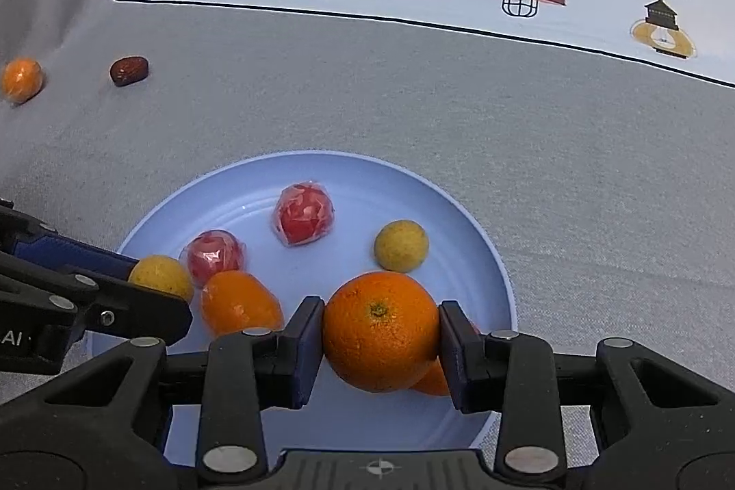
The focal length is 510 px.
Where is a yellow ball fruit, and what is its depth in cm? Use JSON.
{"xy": [404, 240], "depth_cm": 25.0}
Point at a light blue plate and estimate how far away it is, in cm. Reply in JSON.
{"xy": [373, 194], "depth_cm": 27.8}
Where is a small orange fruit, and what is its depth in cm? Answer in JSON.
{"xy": [23, 76], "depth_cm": 36.0}
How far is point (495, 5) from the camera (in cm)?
42.3
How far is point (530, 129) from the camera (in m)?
0.331
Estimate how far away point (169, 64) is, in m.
0.391
